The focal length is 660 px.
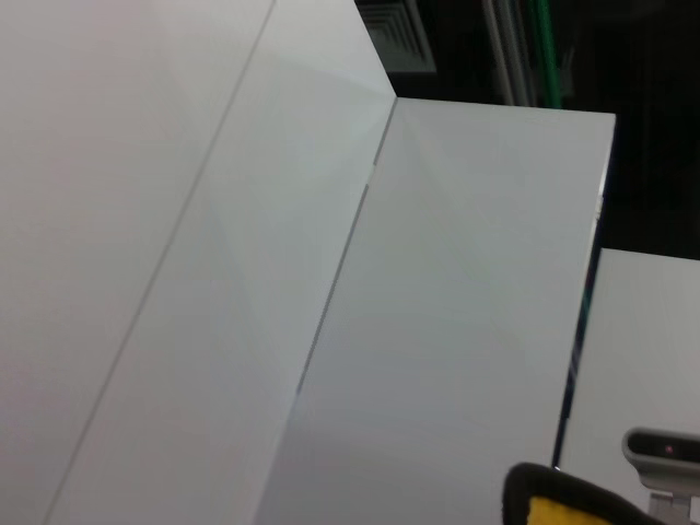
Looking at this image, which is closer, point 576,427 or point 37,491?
point 37,491

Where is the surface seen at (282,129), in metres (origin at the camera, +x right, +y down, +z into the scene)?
(-0.082, -0.187, 0.913)

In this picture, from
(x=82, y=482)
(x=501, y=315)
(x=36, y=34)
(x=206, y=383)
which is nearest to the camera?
(x=36, y=34)

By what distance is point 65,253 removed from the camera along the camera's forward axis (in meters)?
0.638

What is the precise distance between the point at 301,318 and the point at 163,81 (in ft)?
1.428

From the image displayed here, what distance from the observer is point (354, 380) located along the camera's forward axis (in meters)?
1.020

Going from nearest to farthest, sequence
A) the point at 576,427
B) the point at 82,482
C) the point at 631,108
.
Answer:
the point at 82,482 < the point at 576,427 < the point at 631,108

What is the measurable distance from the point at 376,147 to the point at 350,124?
0.102 m

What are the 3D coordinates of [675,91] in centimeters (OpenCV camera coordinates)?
(151.8, -79.9, 307.2)

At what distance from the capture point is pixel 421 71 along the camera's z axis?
2.924m

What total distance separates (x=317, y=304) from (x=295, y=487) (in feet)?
0.905

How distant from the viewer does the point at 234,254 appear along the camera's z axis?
86.0cm

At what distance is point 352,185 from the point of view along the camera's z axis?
1.103m

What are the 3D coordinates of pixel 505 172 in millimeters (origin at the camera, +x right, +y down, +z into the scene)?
(265, -152, 1085)

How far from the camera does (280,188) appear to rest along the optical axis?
92.8 cm

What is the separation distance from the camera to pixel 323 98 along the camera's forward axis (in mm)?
992

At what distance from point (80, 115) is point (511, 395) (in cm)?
66.1

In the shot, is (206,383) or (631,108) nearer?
(206,383)

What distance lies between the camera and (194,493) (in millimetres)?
858

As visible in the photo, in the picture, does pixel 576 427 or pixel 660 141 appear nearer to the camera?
pixel 576 427

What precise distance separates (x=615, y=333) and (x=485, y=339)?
68.7 centimetres

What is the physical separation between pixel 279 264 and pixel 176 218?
0.725 feet

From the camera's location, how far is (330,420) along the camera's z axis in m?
1.006
